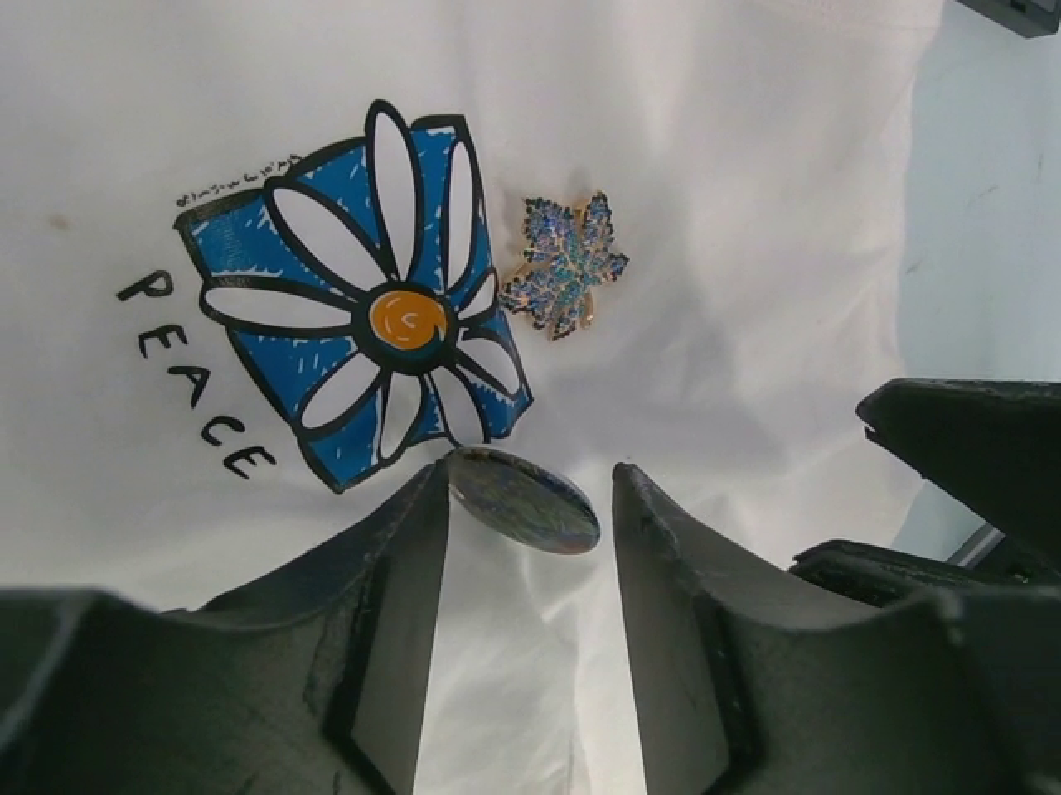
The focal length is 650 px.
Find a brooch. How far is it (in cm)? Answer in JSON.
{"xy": [528, 502], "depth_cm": 15.7}
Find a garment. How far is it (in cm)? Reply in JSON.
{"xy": [746, 199], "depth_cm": 19.6}
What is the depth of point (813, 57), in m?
0.195
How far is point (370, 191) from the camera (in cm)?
14.0
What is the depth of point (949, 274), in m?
0.272
